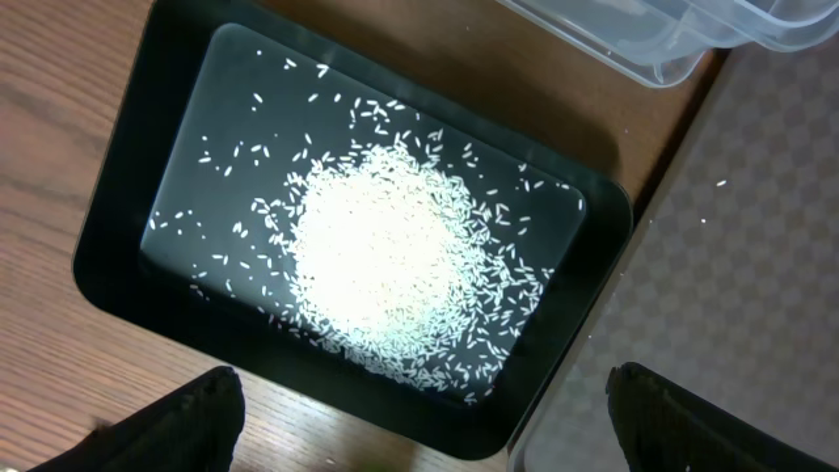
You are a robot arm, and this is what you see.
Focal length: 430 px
* **the shallow black rectangular tray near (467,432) along-axis distance ahead of gripper:** 12.3 centimeters
* **lateral correction for the shallow black rectangular tray:** right
* **hand-cam up/down offset from the gripper's centerline to the shallow black rectangular tray:** 16.5 centimeters down
